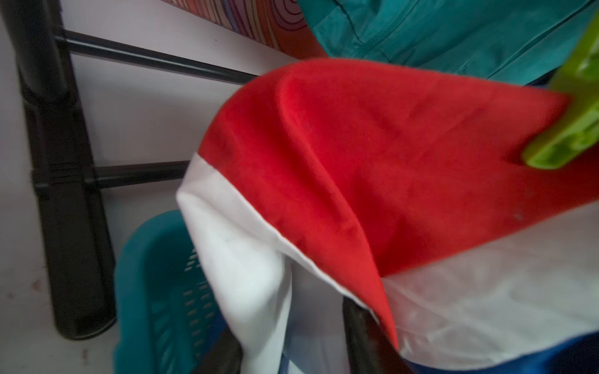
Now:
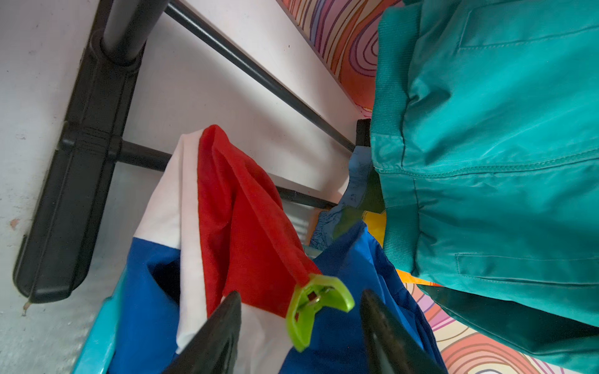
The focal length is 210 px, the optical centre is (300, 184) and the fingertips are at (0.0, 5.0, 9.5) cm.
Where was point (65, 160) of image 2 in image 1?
[47, 203]
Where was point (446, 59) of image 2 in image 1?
out of view
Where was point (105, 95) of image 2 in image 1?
[56, 132]
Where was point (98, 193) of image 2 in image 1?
[95, 222]
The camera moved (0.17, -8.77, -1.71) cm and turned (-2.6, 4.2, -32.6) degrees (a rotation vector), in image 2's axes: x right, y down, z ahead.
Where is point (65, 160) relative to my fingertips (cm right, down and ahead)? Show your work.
Same point in image 1: (47, 203)
Lens distortion: small
Without the rotation = (47, 203) rotated by (2.6, -4.2, 32.6) degrees = (39, 36)
Disparity in y = 36 - 160 = -124 px
Pixels from centre = 36 - 184 = -148 px
Depth = (focal length * move down - pixels from centre * move ahead) / disparity = (210 * (-8.77) - (-148) * (-1.71)) / (-124) = (-1841.7 - 253.08) / (-124) = -2094.78 / (-124) = 16.9 cm
Right of the camera ≈ -19.1 cm
Down from the camera ≈ -1.8 cm
From the fingertips = (right, down, depth) - fingertips = (-19.1, -1.8, 16.9) - (0.0, 5.0, 9.5) = (-19.1, -6.8, 7.4) cm
Between the fingers? no
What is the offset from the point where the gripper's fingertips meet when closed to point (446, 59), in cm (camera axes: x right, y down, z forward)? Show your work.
Same point in image 1: out of view, so can't triangulate
Depth ≈ 15.9 cm
Right of the camera ≈ 11.1 cm
Down from the camera ≈ -8.9 cm
From the fingertips = (right, down, depth) - fingertips = (11.1, -8.9, 15.9) - (0.0, 5.0, 9.5) = (11.1, -13.9, 6.4) cm
Between the fingers? no
